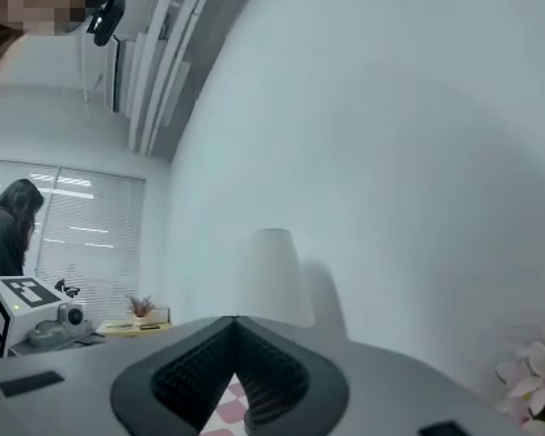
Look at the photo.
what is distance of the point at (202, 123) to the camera Around 1.27 m
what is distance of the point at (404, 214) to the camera Around 0.29 m
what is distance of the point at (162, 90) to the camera Around 1.41 m
